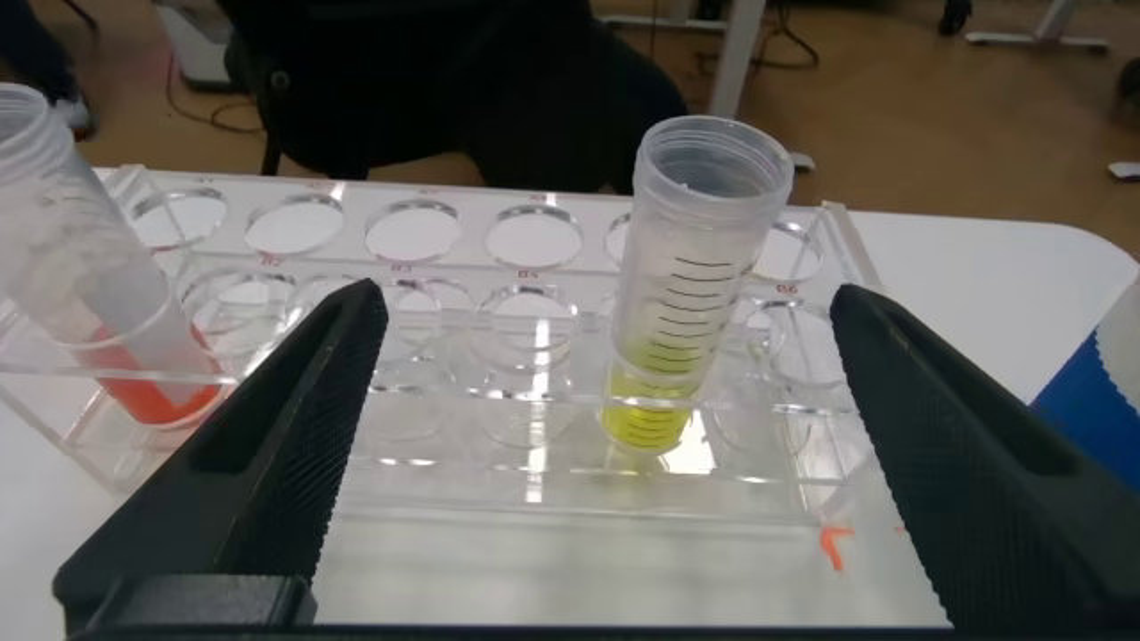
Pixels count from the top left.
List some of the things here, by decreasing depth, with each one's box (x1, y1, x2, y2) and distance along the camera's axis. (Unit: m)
black chair: [219, 0, 686, 192], 0.757 m
clear acrylic tube rack: [0, 167, 880, 525], 0.211 m
blue and white cup: [1031, 280, 1140, 490], 0.158 m
clear plastic centrifuge tube: [0, 84, 221, 429], 0.130 m

